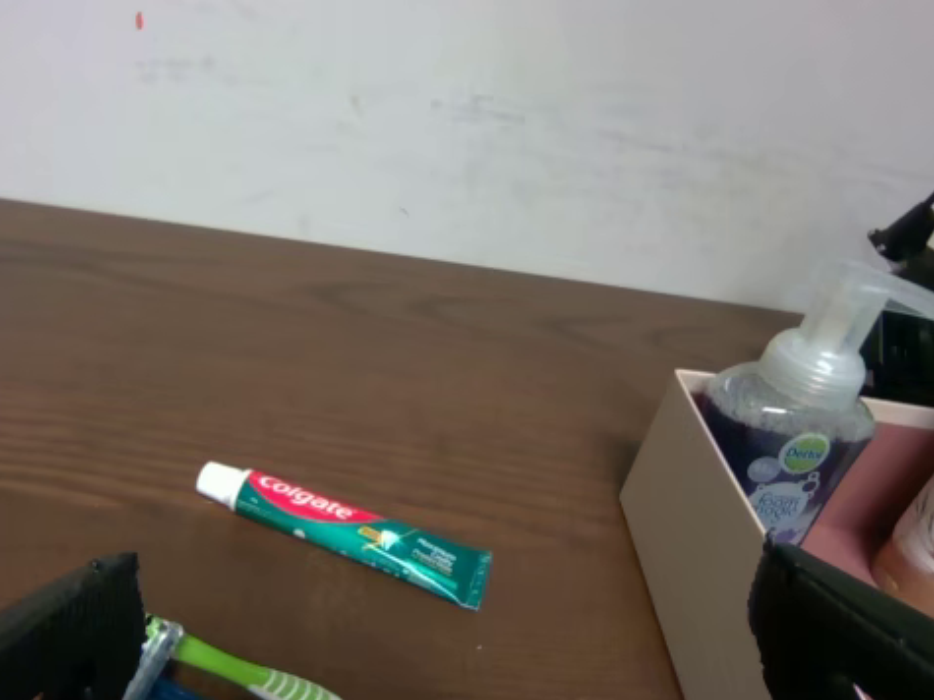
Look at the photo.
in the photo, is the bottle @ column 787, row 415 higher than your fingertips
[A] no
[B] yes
B
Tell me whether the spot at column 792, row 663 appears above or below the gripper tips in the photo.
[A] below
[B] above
A
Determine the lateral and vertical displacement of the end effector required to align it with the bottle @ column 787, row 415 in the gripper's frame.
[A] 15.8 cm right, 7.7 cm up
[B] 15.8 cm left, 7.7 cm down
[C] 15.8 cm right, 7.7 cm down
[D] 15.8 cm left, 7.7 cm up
C
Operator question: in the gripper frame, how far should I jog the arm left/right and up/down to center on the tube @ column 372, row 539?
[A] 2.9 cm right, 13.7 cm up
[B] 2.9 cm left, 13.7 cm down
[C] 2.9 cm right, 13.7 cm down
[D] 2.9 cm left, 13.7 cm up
B
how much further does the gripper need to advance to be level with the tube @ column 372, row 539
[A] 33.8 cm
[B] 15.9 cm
B
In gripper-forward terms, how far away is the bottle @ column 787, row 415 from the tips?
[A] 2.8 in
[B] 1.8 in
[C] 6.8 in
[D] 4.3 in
C
